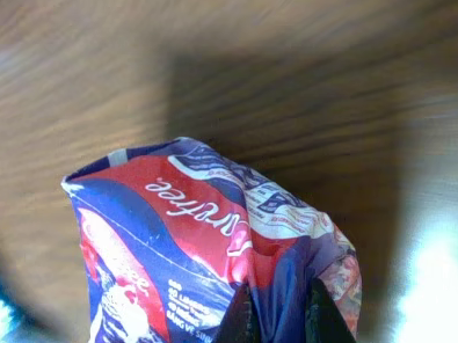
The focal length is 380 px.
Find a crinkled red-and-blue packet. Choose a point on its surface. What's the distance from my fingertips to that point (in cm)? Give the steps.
Where the fingertips would meet: pixel (271, 315), depth ~ 9.5 cm
Crinkled red-and-blue packet: pixel (197, 230), depth ~ 10.3 cm
Forward = object depth - fingertip depth = 10.3 - 9.5 = 0.8 cm
Right of the fingertips ~ -2.0 cm
Down from the fingertips ~ -2.0 cm
Total distance = sqrt(forward**2 + right**2 + down**2) = sqrt(0.8**2 + (-2.0)**2 + (-2.0)**2) = 2.9 cm
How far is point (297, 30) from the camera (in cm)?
13.9
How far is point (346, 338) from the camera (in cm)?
6.5
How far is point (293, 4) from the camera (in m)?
0.14
